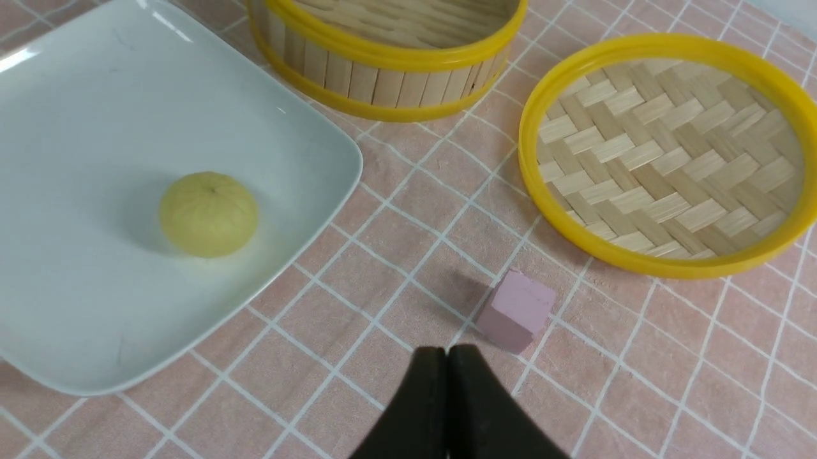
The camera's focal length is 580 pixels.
Teleop here, how wide is the pink cube so I can set the jaws? No need to be exact. 4 centimetres
Depth to the glossy white plate, please. No need to be exact. 41 centimetres
Now find how far the pink cube near (517, 308) is from the glossy white plate near (140, 106). No need to be exact. 30 centimetres
How far back from the lens is the pink cube? No need to be exact. 36 centimetres
